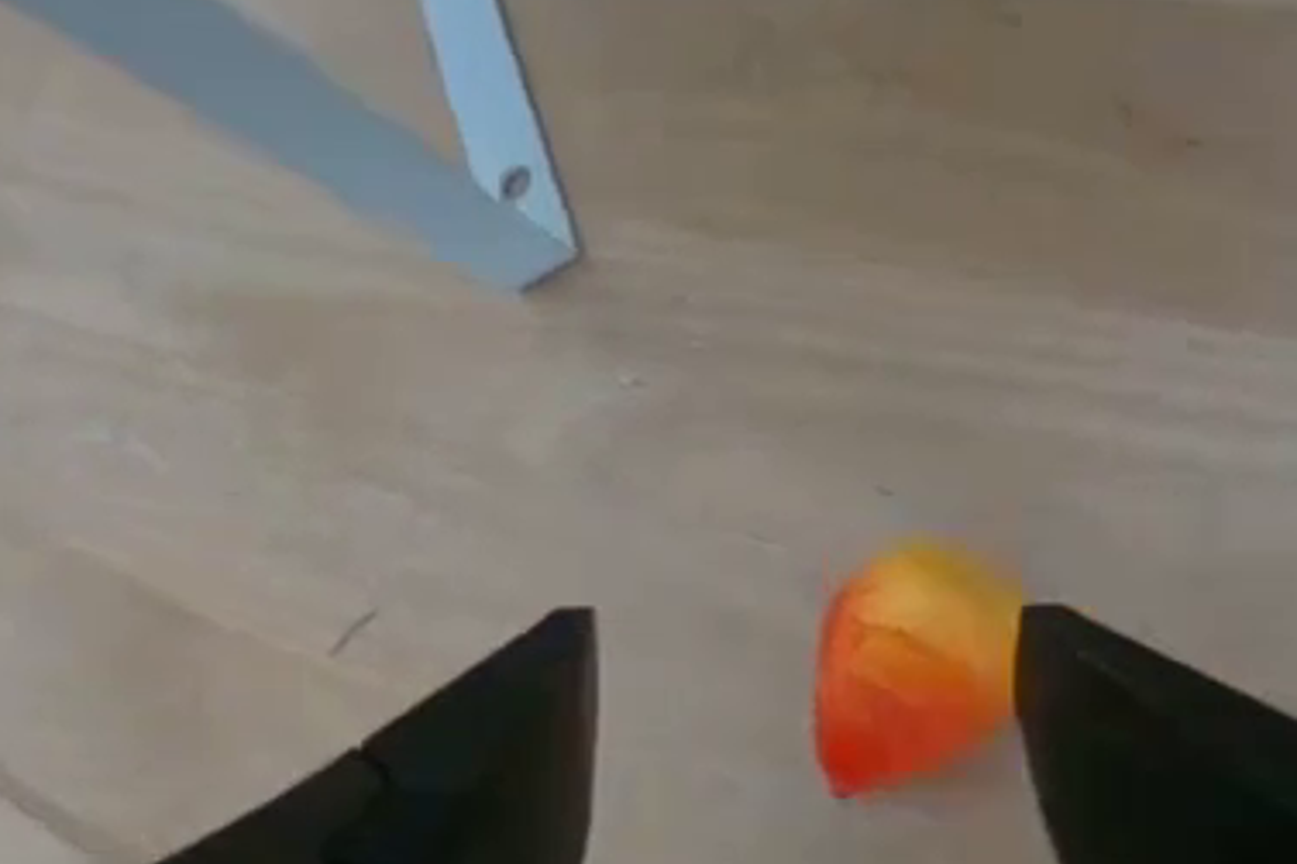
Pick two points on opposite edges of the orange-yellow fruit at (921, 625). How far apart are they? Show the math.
Physical span ≈ 3.2 cm
Endpoints: (903, 780), (931, 541)
Span in the image = sqrt((931 - 903)^2 + (780 - 541)^2) = 241 px
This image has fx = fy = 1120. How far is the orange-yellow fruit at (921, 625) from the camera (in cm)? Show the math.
Depth = focal length * physical span / span in the image = 1120 * 3.2 / 241 = 14.9 cm
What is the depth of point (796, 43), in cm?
18.9
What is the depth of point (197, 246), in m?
0.239
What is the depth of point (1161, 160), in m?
0.162
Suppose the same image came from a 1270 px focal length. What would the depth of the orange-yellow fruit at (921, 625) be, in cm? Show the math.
Depth = focal length * physical span / span in the image = 1270 * 3.2 / 241 = 16.9 cm
